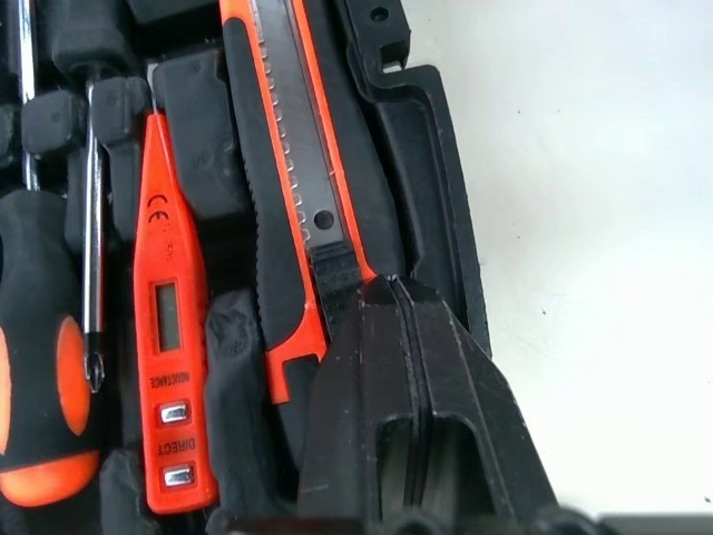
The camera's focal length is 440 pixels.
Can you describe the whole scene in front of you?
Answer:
A black molded tool case holds an orange-and-black utility knife, an orange voltage tester and screwdrivers. The case rests on a plain white surface with a few dark specks. My black gripper fingers reach in from the bottom, over the lower end of the knife.
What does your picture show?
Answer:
It shows my black gripper over a tool case on a white surface, with a utility knife, a voltage tester and screwdrivers in the case.
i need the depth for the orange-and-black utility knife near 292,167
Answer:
It's about 11.3 centimeters away.
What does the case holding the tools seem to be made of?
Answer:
Black molded plastic
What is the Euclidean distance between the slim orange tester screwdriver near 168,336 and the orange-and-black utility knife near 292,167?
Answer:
Straight line: 5.2 centimeters.
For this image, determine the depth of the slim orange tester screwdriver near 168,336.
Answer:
The camera is 10.8 centimeters from the slim orange tester screwdriver near 168,336.
